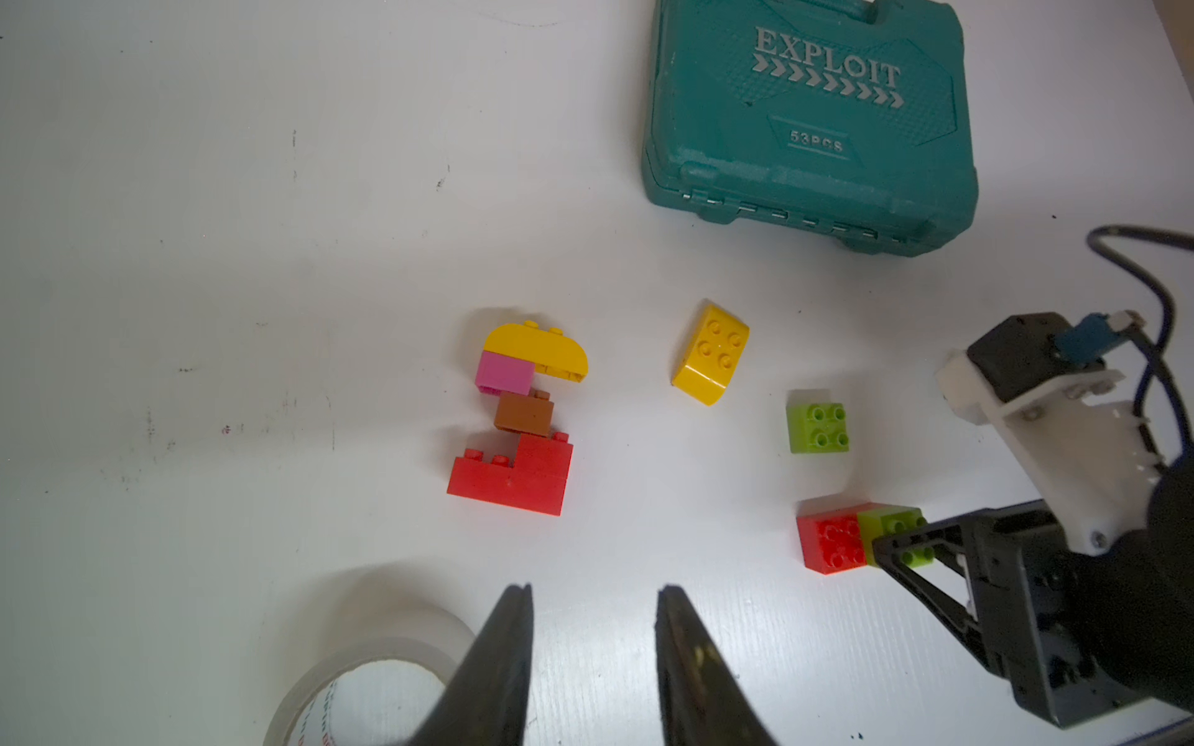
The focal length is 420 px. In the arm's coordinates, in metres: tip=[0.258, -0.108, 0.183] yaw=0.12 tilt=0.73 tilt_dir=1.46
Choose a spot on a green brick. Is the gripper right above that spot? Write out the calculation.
Green brick: at (814, 421)
Spot straight below the gripper: (540, 529)
Error right in the picture ≈ 0.179 m
Error up in the picture ≈ 0.063 m
Picture right, in the arm's axes = (cos(yaw), sin(yaw)) = (cos(0.12), sin(0.12)) = (0.993, 0.120)
Picture up, in the arm's axes = (-sin(yaw), cos(yaw)) = (-0.120, 0.993)
Move = error right × picture right + error up × picture up = 0.179 × (0.993, 0.120) + 0.063 × (-0.120, 0.993) = (0.170, 0.084) m
Target = tip + move = (0.258, -0.108) + (0.170, 0.084) = (0.428, -0.024) m
Distance to move = √(0.170² + 0.084²) = 0.190 m
Lined up (within 0.02 m)? 0.190 ≥ 0.02, so no
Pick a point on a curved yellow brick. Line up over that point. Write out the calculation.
Curved yellow brick: at (557, 355)
Spot straight below the gripper: (540, 529)
Error right in the picture ≈ 0.004 m
Error up in the picture ≈ 0.095 m
Picture right, in the arm's axes = (cos(yaw), sin(yaw)) = (cos(0.12), sin(0.12)) = (0.993, 0.120)
Picture up, in the arm's axes = (-sin(yaw), cos(yaw)) = (-0.120, 0.993)
Move = error right × picture right + error up × picture up = 0.004 × (0.993, 0.120) + 0.095 × (-0.120, 0.993) = (-0.007, 0.095) m
Target = tip + move = (0.258, -0.108) + (-0.007, 0.095) = (0.251, -0.013) m
Distance to move = √((-0.007)² + 0.095²) = 0.095 m
Lined up to begin with (within 0.02 m)? 0.095 ≥ 0.02, so no
